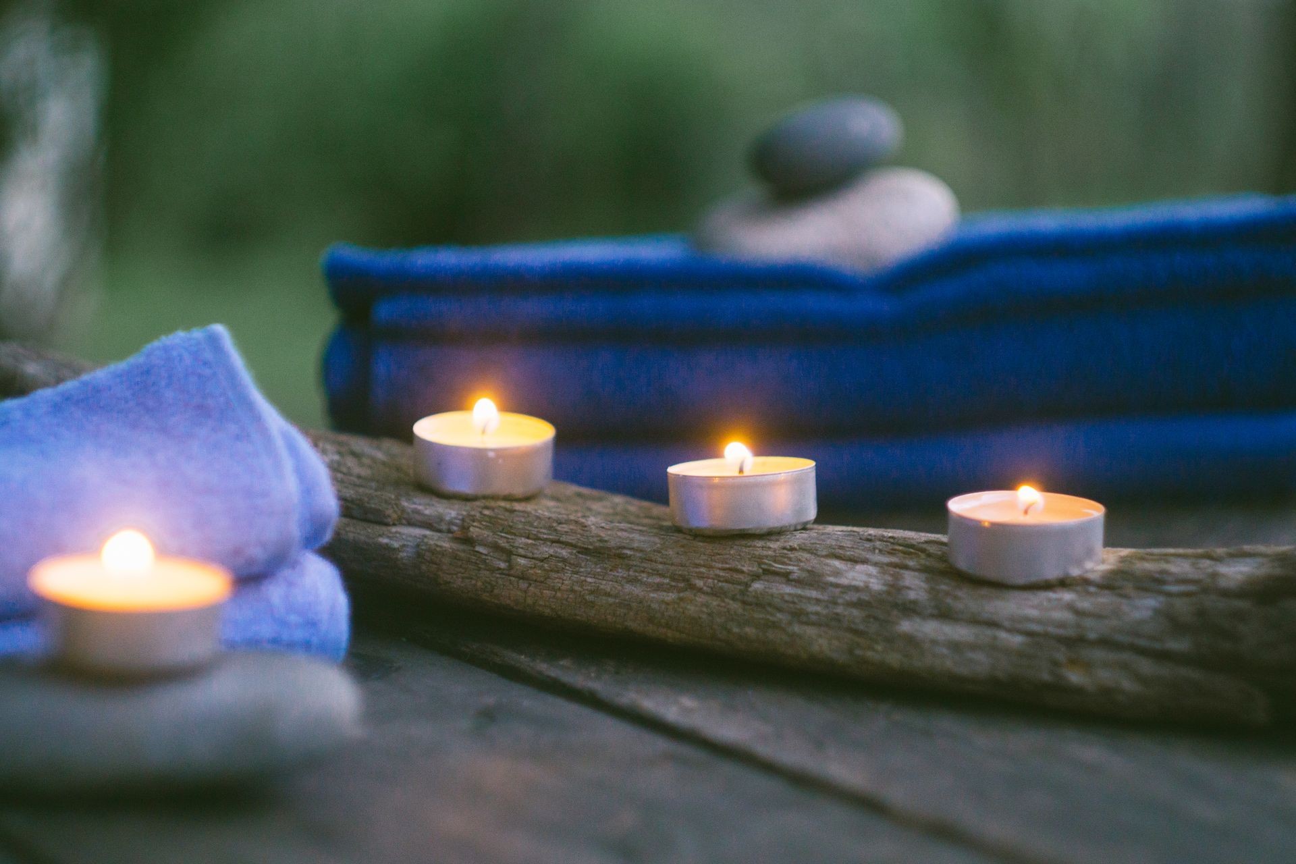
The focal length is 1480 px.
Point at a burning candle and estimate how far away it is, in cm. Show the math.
Location: (131, 607)
Edge pixels: (32, 590), (219, 615)
Apparent span = √((219 − 32)² + (615 − 590)²) = 189 px
True span ≈ 3.5 cm
Depth = focal length × true span ÷ apparent span = 1480 × 3.5 ÷ 189 = 27.4 cm
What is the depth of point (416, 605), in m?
0.39
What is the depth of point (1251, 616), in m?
0.31
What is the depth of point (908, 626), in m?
0.33
